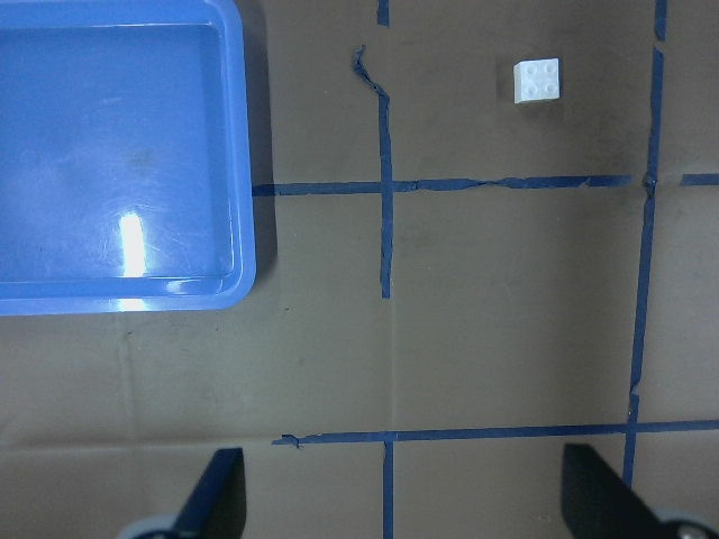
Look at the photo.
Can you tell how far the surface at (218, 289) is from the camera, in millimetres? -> The surface at (218, 289) sits about 461 mm away.
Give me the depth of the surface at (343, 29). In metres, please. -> Around 0.439 m.
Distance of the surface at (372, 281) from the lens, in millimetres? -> It's roughly 478 mm from the lens.
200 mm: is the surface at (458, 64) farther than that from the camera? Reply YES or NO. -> YES
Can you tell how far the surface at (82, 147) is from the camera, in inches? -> I'd estimate 17.8 in.
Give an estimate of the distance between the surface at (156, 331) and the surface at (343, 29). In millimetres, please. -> Best guess: 318 mm.
